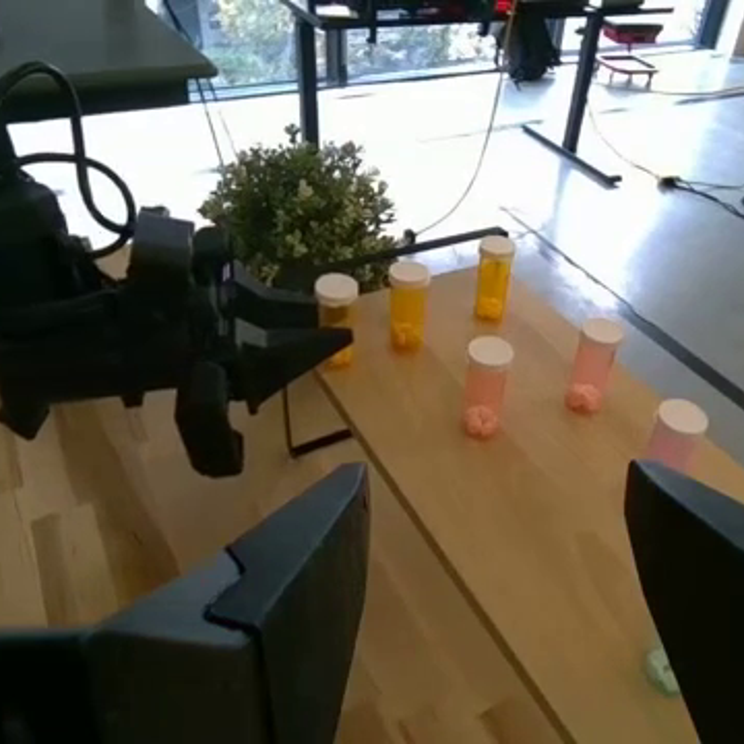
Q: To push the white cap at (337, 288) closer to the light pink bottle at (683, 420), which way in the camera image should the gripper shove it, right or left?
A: right
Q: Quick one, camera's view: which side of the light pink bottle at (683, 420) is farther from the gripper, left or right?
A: right
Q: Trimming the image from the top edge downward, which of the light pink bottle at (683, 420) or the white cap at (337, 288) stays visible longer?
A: the light pink bottle
